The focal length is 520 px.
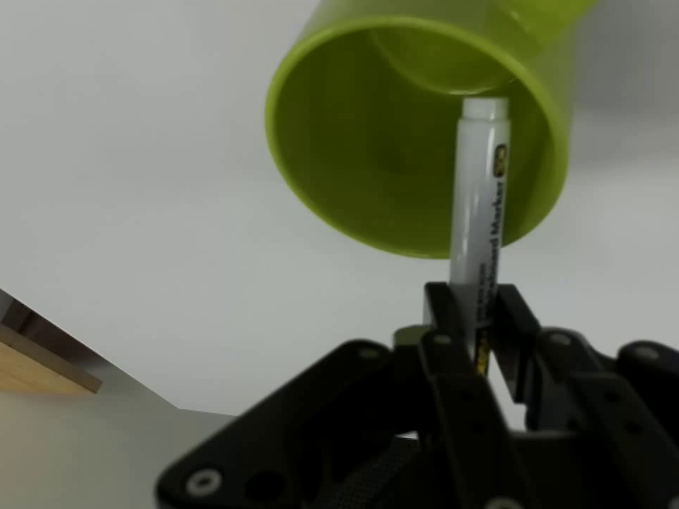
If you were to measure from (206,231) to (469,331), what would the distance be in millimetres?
273

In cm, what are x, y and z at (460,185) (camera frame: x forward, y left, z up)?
(14.8, -3.5, 2.0)

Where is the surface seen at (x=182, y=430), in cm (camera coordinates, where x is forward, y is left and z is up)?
(112.6, 33.0, -37.3)

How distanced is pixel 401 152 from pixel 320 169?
1.68 inches

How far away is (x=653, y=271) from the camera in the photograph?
0.919 feet

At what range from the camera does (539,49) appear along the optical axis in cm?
13.1

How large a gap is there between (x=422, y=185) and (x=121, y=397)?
1.236 m

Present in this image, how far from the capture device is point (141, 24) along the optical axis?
25.5 centimetres

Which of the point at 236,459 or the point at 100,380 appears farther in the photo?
the point at 100,380

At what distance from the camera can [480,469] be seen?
2.96 inches

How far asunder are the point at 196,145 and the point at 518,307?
231mm

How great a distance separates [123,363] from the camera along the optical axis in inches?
28.57

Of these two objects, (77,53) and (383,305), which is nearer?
(77,53)

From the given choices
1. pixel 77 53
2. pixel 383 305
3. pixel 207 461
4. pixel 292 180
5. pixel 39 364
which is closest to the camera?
pixel 207 461

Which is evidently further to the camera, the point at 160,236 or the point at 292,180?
the point at 160,236

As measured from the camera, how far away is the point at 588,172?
9.50 inches

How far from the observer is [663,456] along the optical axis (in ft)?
0.250

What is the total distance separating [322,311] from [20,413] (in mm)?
1282

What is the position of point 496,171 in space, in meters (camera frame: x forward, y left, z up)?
(0.144, -0.045, 0.024)

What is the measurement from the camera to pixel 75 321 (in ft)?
2.107

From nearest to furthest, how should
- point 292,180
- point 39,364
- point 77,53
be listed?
point 292,180 → point 77,53 → point 39,364

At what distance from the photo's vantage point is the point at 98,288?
1.766 ft

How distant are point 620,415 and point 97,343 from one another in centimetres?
70.4
